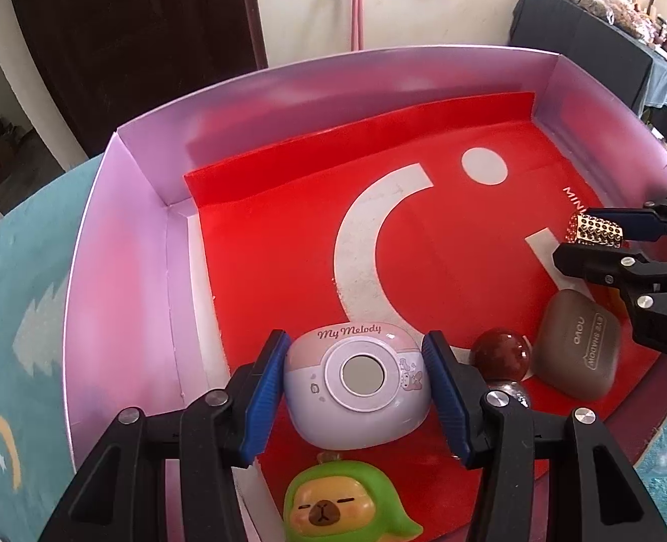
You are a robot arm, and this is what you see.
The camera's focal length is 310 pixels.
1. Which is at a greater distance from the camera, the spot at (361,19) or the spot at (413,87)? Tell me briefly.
The more distant is the spot at (361,19).
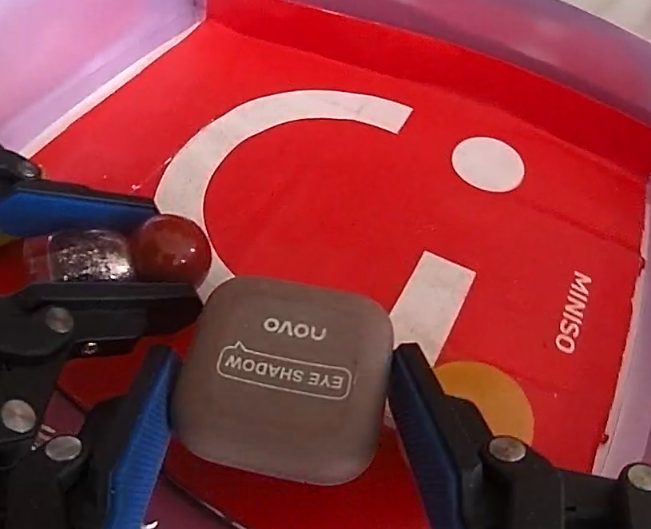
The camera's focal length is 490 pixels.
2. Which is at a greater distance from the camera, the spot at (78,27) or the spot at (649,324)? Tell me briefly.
The more distant is the spot at (78,27).
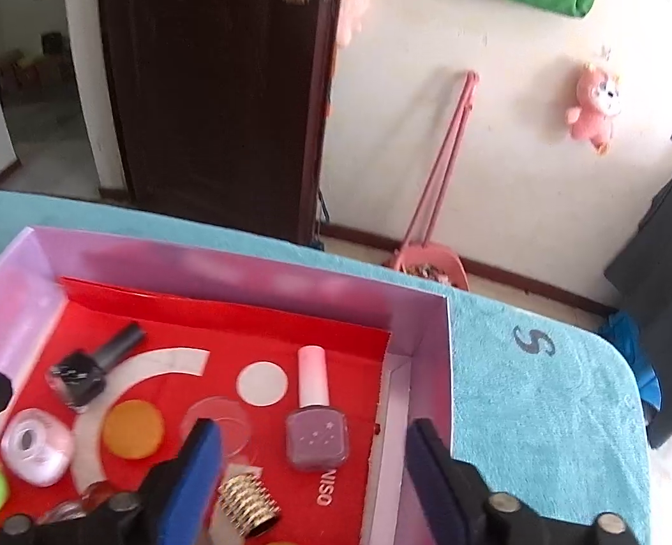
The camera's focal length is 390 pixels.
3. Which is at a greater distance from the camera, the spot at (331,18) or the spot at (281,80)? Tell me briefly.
The more distant is the spot at (281,80).
